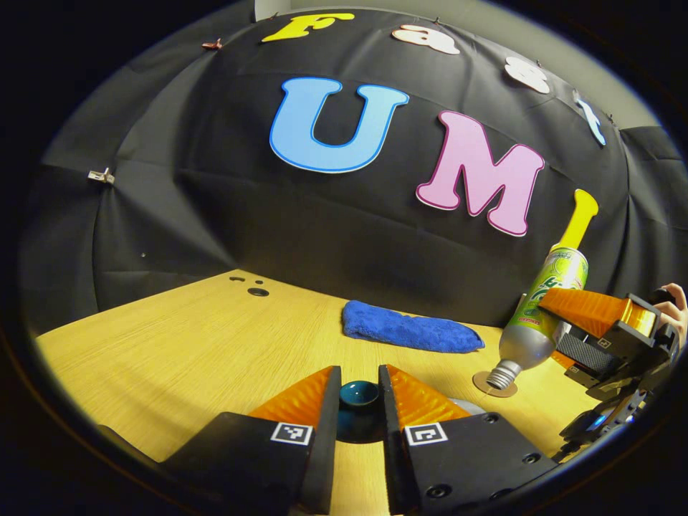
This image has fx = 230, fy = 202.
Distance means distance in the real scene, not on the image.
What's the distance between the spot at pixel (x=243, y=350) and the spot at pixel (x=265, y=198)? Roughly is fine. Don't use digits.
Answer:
seventeen inches
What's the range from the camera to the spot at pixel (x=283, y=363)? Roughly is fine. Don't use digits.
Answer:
eleven inches
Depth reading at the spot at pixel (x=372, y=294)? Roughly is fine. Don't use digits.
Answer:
twenty-four inches
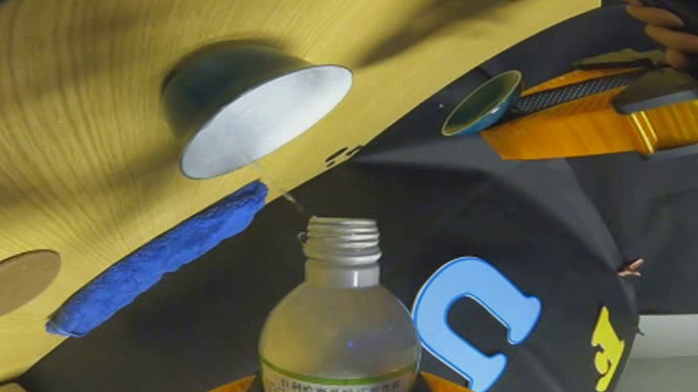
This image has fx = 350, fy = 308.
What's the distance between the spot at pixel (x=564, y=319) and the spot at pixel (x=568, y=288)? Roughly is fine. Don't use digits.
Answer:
three inches
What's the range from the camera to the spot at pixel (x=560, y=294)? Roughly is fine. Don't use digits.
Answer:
twenty-two inches
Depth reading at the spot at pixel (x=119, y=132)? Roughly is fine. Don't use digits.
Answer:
six inches
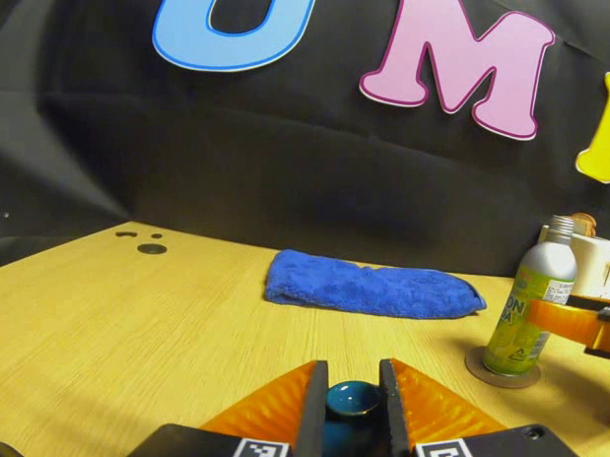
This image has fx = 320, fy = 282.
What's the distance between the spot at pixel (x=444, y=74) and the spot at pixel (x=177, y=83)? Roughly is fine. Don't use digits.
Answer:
nineteen inches
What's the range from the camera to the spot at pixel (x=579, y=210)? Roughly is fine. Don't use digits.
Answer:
nineteen inches
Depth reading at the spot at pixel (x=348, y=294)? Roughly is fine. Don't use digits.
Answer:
sixteen inches
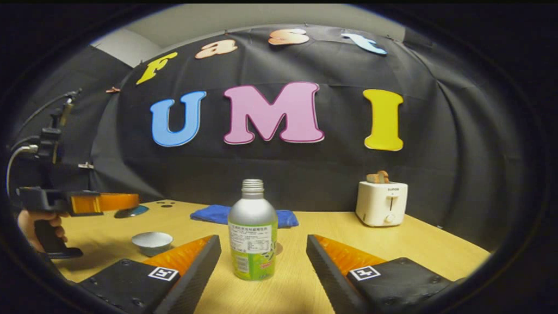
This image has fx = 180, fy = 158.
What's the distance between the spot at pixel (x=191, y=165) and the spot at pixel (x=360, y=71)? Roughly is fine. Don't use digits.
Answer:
thirty-three inches
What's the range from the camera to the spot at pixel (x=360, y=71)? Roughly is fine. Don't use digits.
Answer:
twenty-three inches
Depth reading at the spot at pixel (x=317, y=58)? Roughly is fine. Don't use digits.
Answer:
twenty-three inches
